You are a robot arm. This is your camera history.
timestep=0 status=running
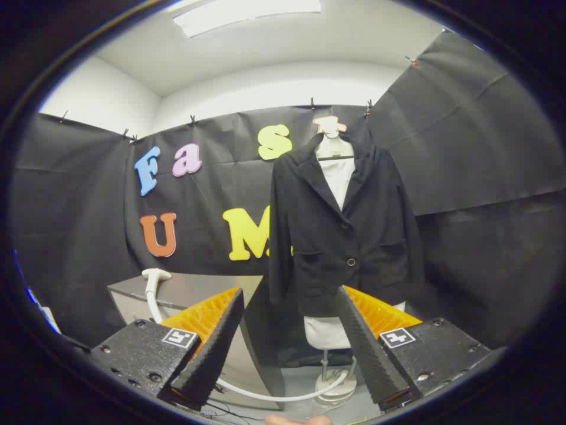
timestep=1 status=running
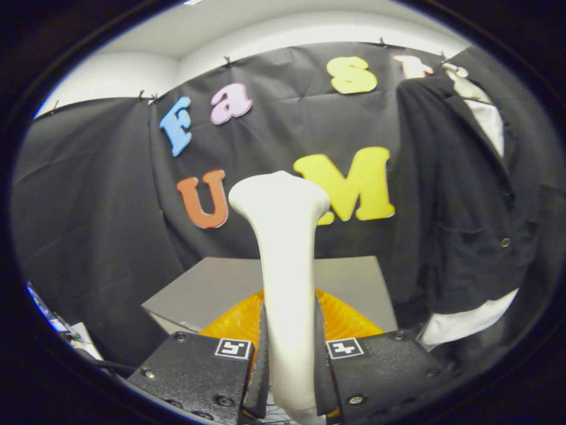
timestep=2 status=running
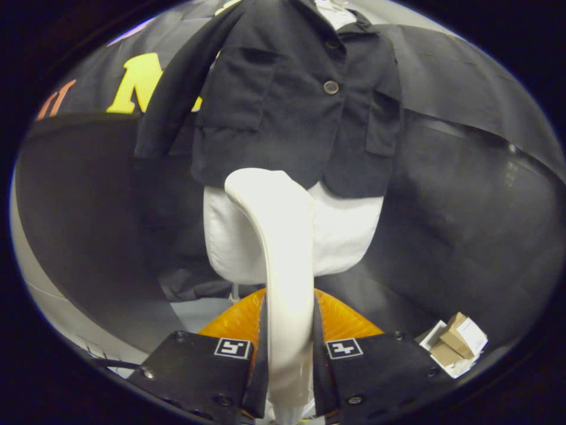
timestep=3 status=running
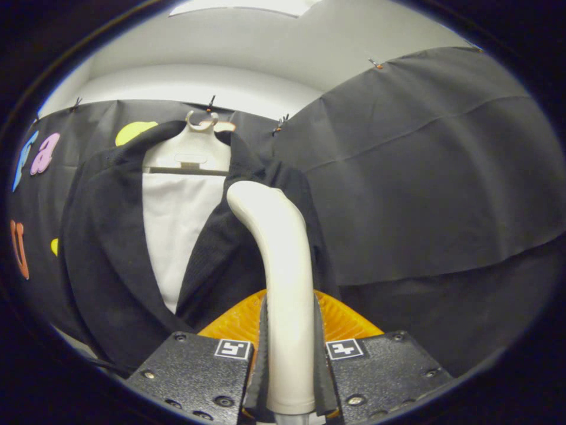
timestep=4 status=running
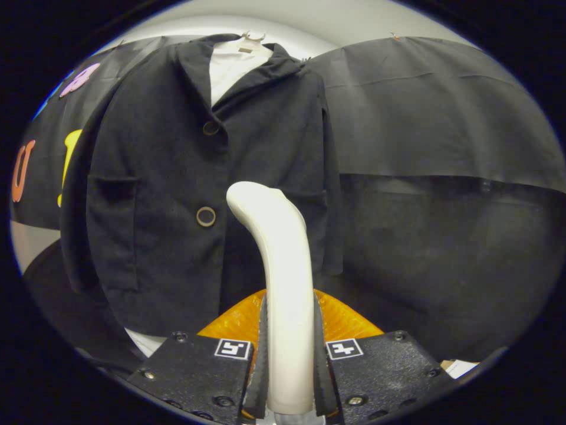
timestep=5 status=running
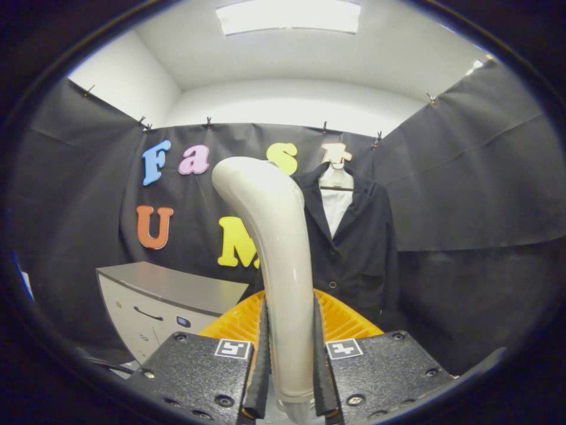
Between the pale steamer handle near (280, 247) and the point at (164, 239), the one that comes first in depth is the pale steamer handle near (280, 247).
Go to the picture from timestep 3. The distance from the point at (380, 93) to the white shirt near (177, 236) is 625 mm.
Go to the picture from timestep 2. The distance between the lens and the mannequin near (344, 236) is 324 mm.
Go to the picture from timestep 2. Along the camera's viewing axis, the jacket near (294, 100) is 203 mm out.
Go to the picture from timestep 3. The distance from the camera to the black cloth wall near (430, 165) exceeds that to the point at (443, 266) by 45 mm.
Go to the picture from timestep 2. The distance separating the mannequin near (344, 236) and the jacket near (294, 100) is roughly 264 mm.
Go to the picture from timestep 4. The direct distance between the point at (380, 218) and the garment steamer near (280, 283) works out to 406 mm.
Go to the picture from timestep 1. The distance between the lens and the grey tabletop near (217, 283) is 407 mm.
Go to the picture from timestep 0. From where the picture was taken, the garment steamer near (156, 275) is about 531 mm away.
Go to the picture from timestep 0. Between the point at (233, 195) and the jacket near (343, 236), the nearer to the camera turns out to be the jacket near (343, 236).
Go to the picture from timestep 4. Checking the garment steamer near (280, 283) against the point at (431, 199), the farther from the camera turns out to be the point at (431, 199).
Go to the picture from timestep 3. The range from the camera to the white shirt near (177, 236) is 180 mm.
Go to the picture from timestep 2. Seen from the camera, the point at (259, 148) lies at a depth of 221 mm.
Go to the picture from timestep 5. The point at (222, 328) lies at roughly 81 mm from the camera.
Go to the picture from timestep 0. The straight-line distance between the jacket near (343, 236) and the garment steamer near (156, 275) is 652 mm.
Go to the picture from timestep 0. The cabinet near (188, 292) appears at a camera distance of 475 mm.
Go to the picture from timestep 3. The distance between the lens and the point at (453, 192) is 255 mm.
